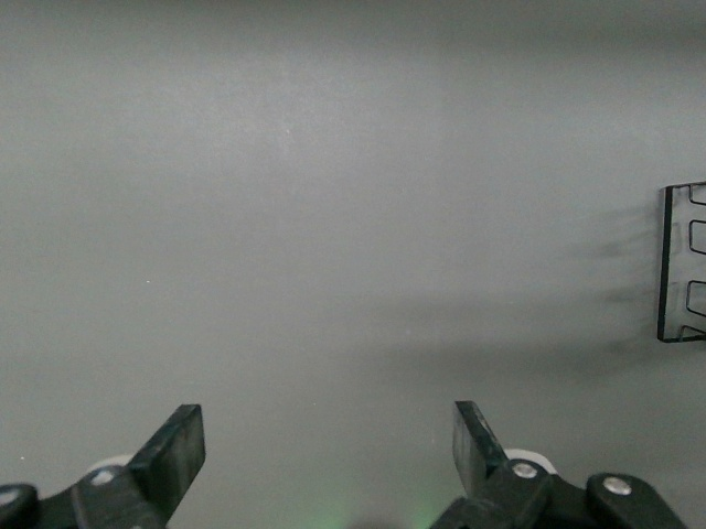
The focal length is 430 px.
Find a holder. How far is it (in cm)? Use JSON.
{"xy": [682, 265], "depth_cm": 60.3}
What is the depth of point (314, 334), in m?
0.636
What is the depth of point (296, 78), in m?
0.572
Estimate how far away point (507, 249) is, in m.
0.606
